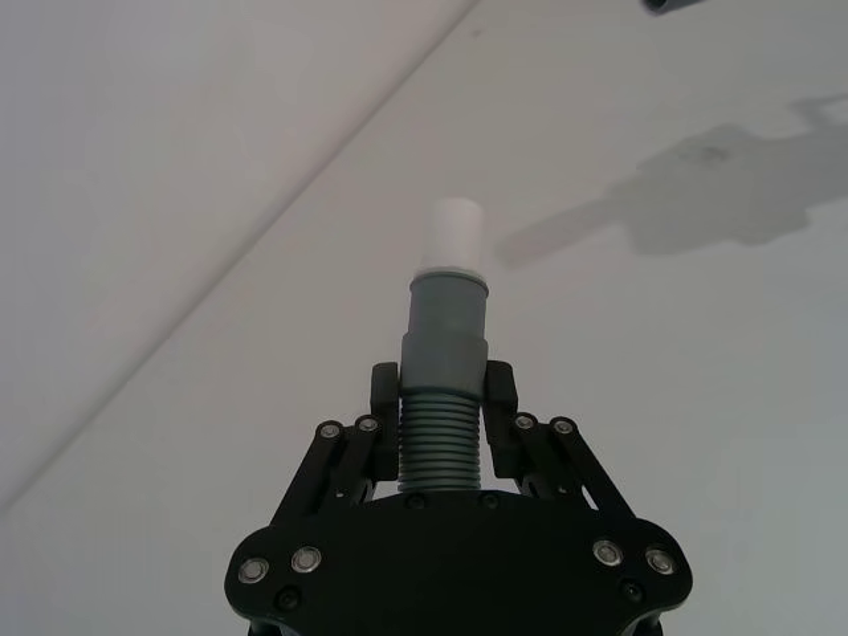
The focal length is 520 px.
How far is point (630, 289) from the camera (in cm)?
32.5
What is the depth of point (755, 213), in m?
0.343
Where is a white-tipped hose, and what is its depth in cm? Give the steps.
Pixel: (445, 347)
Opposite edges: (402, 345), (487, 347)
Apparent size = √((487 - 402)² + (347 - 345)²) = 85 px
Actual size ≈ 2.7 cm
Depth = focal length × actual size / apparent size = 520 × 2.7 / 85 = 16.5 cm
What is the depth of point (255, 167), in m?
0.431
